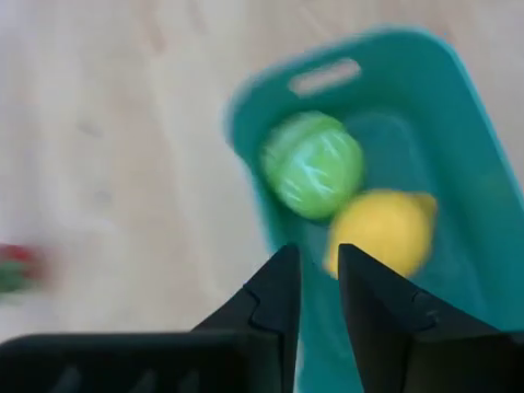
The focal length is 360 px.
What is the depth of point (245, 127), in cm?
17.0
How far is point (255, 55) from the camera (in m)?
0.227
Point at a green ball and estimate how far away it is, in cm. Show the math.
Position in the image: (312, 158)
Opposite edges: (281, 125), (344, 203)
Apparent size = sqrt((344 - 281)^2 + (203 - 125)^2) = 100 px
True size ≈ 4.9 cm
Depth = focal length * true size / apparent size = 360 * 4.9 / 100 = 17.6 cm
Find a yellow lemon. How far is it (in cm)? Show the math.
Position in the image: (385, 220)
Opposite edges: (331, 231), (431, 239)
Apparent size = sqrt((431 - 331)^2 + (239 - 231)^2) = 100 px
True size ≈ 4.5 cm
Depth = focal length * true size / apparent size = 360 * 4.5 / 100 = 16.2 cm
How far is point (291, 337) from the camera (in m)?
0.073
